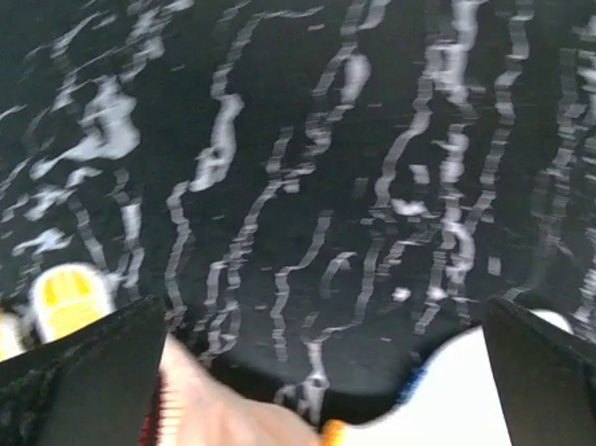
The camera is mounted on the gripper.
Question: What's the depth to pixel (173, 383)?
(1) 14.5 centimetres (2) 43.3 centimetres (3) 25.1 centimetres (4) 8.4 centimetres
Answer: (3) 25.1 centimetres

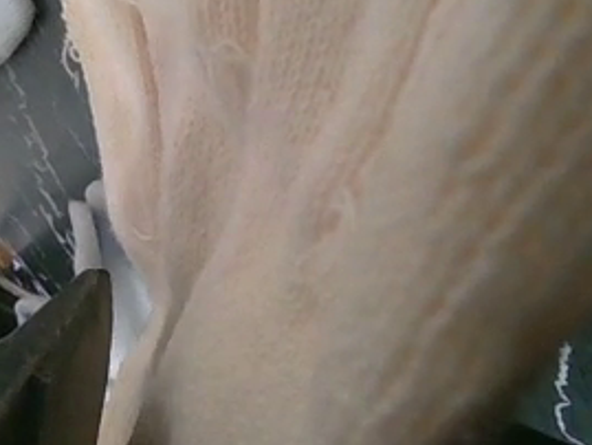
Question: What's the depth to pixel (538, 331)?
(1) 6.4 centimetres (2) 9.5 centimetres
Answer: (1) 6.4 centimetres

